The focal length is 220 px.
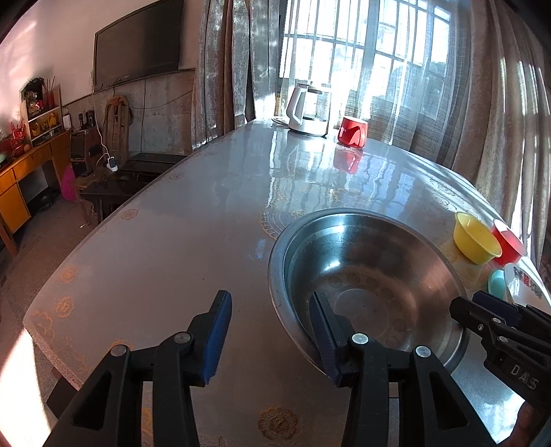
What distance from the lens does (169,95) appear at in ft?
3.827

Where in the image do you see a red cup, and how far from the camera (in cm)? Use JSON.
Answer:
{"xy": [352, 131], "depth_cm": 58.5}

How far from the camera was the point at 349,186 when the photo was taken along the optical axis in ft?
1.257

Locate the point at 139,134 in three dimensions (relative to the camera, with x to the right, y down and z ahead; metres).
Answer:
(-1.014, -0.694, 1.336)

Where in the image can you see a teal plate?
(497, 283)

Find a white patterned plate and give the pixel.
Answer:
(522, 281)

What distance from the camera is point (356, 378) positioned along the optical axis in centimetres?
6.0

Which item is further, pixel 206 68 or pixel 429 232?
pixel 206 68

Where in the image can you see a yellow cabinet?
(17, 181)

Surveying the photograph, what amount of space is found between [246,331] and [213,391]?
2.18 inches

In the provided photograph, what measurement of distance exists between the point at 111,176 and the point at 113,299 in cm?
149.8

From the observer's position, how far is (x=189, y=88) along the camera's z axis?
112.1 cm

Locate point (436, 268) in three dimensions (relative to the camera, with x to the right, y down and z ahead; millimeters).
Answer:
(155, 40, 167)

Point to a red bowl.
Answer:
(509,242)

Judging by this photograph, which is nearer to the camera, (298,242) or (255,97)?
(298,242)

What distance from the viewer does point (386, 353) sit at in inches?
2.46

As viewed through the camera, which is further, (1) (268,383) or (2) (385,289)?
(2) (385,289)

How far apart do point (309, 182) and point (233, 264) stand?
0.722ft

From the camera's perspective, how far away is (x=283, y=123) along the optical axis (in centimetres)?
74.3

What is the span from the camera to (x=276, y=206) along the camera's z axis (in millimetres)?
298

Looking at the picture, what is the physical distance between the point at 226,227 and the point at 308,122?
0.515 m

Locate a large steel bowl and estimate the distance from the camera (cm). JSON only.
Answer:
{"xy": [372, 274], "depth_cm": 21.0}

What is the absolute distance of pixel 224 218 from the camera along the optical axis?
265 millimetres
